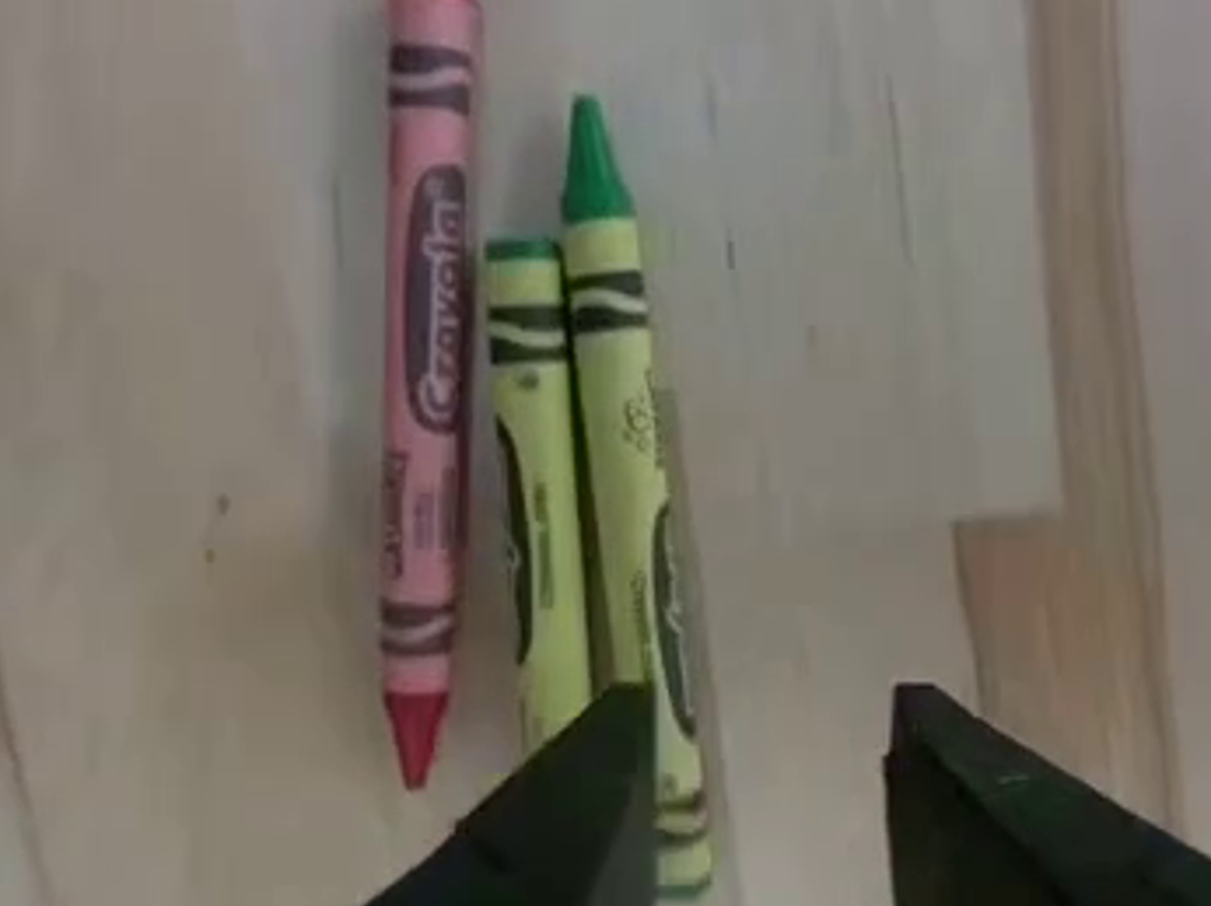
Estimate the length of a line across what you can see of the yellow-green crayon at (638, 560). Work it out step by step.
Real size ≈ 9.2 cm
Opposite edges: (585, 99), (677, 894)
Size in pixels = sqrt((677 - 585)^2 + (894 - 99)^2) = 800 px
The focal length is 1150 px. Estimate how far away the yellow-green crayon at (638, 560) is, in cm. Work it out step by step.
Depth = focal length * real size / size in pixels = 1150 * 9.2 / 800 = 13.2 cm
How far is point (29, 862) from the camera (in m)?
0.144
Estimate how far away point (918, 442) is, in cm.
13.3
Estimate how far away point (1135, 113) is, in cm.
12.6
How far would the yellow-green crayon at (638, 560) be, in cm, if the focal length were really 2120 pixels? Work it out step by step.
Depth = focal length * real size / size in pixels = 2120 * 9.2 / 800 = 24.4 cm
